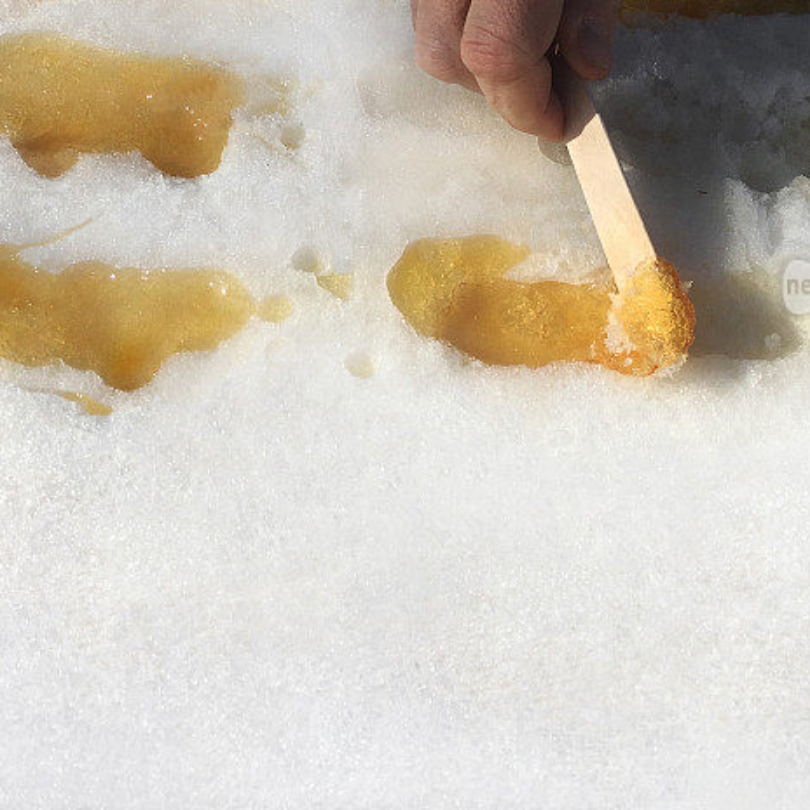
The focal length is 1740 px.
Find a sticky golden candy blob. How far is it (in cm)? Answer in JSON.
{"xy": [53, 313], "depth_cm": 38.6}
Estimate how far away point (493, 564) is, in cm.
36.6
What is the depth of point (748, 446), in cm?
37.7
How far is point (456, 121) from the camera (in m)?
0.412
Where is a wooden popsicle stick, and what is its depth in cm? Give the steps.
Location: (601, 178)
Edges: (559, 56), (629, 281)
Size in the image = sqrt((629 - 559)^2 + (281 - 56)^2) = 236 px
Actual size: about 5.2 cm
Distance = focal length * actual size / size in the image = 1740 * 5.2 / 236 = 38.3 cm
